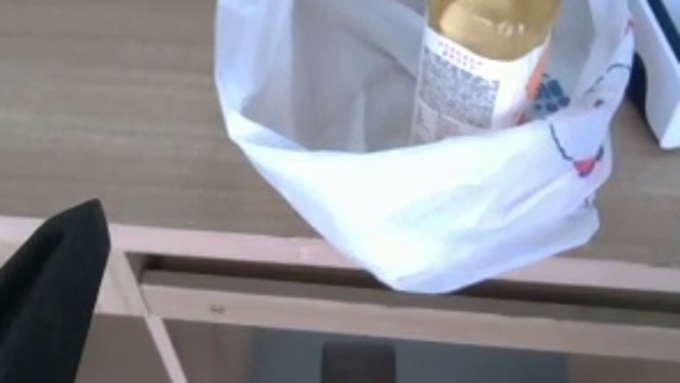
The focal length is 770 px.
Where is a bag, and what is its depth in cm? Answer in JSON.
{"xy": [452, 208], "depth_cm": 36.3}
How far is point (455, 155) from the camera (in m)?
0.35
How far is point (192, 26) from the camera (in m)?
0.54
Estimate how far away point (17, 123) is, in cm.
48.7
